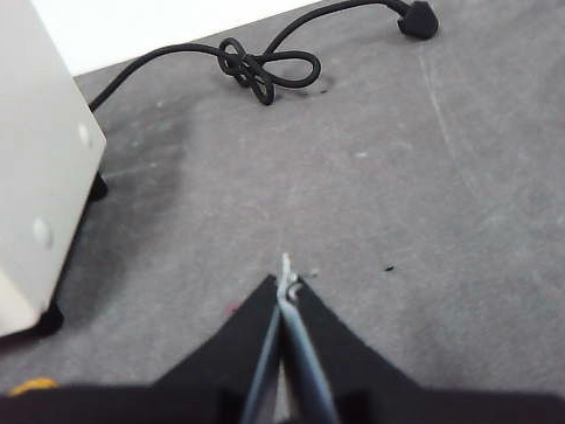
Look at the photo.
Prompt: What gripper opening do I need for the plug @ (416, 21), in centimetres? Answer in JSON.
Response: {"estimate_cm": 3.7}

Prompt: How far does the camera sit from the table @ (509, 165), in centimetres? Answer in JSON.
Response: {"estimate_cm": 33.3}

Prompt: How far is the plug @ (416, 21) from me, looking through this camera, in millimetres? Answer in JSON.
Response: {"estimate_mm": 511}

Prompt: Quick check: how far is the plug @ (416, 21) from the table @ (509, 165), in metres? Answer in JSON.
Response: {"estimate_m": 0.231}

